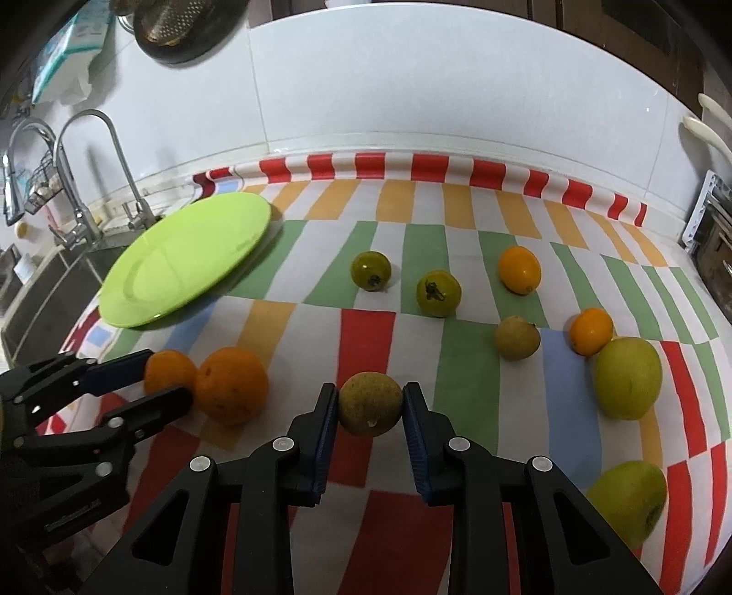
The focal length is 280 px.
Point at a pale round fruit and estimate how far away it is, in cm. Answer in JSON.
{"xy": [369, 399], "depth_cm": 10.6}
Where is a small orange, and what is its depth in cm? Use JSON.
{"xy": [590, 331], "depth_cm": 13.9}
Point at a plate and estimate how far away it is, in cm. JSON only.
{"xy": [186, 252], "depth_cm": 25.3}
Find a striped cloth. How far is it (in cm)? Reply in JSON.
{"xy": [293, 306], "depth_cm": 19.5}
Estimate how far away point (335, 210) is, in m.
0.286
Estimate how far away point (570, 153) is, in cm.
26.0
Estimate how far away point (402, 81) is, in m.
0.248
